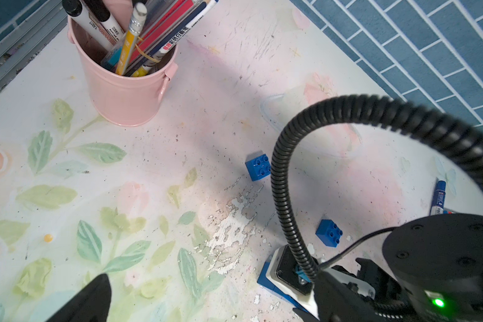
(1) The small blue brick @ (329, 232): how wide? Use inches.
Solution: Looks like 1.6 in.
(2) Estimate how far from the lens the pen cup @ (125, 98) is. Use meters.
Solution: 0.219 m, roughly.
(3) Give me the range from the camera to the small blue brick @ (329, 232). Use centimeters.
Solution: 35.6 cm.
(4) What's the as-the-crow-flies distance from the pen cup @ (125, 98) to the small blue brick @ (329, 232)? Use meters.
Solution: ~0.369 m
